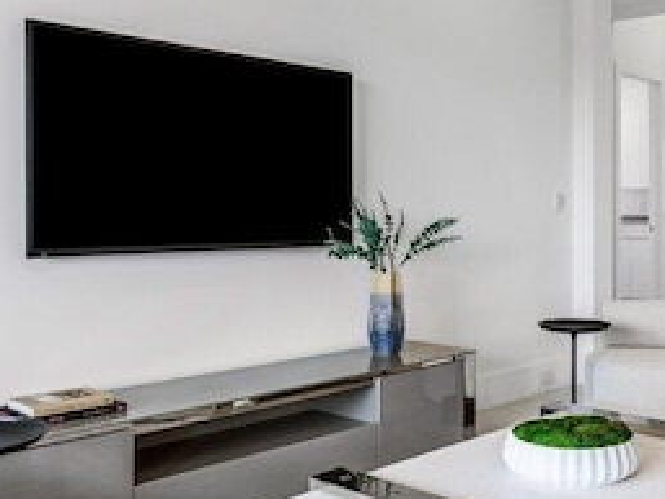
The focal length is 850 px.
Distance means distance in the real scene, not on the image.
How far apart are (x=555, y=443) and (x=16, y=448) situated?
1.37 metres

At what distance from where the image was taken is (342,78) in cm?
392

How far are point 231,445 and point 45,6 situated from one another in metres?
1.67

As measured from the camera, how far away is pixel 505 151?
15.5 ft

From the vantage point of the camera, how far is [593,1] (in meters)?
4.95

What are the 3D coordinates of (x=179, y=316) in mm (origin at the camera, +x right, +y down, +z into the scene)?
(-561, 256, 3525)

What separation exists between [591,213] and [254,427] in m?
2.56

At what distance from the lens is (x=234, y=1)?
3.62 meters

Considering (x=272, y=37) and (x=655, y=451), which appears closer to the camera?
(x=655, y=451)

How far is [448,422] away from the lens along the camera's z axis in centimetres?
372

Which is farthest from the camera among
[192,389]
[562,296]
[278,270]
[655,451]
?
[562,296]

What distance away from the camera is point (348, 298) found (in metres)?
4.05

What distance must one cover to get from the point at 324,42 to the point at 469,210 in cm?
122

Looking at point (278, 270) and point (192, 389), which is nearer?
point (192, 389)

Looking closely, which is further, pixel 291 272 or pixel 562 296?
pixel 562 296

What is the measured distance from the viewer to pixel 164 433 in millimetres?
2998

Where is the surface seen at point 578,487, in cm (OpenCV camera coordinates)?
(62, 60, 209)

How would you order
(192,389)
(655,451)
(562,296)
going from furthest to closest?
1. (562,296)
2. (192,389)
3. (655,451)

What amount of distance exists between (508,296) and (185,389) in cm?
216

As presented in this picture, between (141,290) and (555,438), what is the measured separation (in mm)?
1819

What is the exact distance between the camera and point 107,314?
3342mm

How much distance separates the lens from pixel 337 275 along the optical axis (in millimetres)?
4013

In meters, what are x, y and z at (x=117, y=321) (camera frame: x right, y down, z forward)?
(-0.75, 0.26, 3.36)
